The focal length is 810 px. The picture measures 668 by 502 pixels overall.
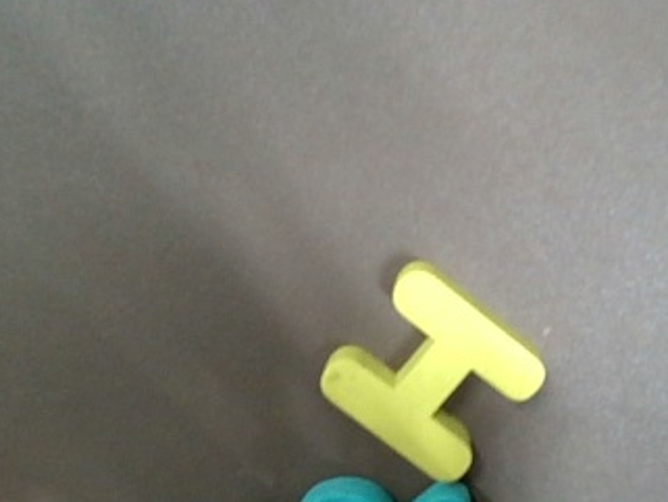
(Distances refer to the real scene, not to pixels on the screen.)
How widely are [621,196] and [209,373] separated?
0.082 metres

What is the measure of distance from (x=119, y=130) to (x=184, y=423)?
0.055m

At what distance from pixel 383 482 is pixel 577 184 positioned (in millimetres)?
67

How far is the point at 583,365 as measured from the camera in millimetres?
147

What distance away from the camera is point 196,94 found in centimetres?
14.5

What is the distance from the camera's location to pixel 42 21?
0.146 m

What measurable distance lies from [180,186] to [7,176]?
0.100 feet

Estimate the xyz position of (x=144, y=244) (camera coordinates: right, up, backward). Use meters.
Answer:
(-0.034, 0.001, -0.150)

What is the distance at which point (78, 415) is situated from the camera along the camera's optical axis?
15.7 cm

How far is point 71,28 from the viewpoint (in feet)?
0.477

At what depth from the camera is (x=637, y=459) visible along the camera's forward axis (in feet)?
0.487

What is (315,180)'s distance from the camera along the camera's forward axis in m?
0.146

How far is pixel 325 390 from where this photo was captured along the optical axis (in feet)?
0.472

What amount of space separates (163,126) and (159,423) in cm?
5.5

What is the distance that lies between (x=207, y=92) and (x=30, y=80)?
0.031 meters

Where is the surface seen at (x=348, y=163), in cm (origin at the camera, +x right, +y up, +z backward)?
(0.3, 1.5, -14.5)

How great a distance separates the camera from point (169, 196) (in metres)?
0.149

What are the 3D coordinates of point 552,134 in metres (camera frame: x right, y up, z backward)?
(0.039, 0.021, -0.141)
